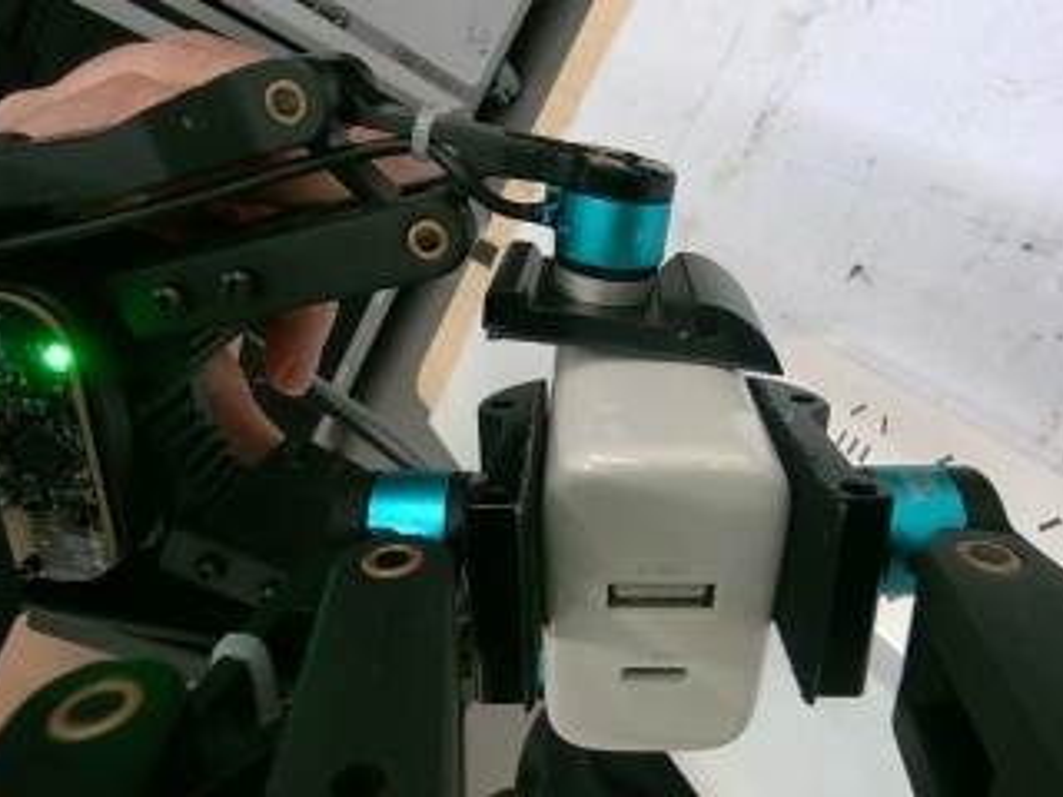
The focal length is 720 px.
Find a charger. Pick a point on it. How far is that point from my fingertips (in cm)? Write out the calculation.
Where the fingertips would meet: pixel (627, 439), depth ≈ 11.2 cm
Charger: pixel (666, 566), depth ≈ 8.6 cm
Ahead = object depth - fingertip depth = 8.6 - 11.2 = -2.6 cm
Right of the fingertips ≈ 0.3 cm
Down from the fingertips ≈ 1.4 cm
Straight-line distance = √(ahead² + right² + down²) = √((-2.6)² + 0.3² + 1.4²) = 3.0 cm
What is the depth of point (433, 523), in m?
0.084
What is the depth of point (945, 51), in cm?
34.5
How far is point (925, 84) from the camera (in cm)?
34.9
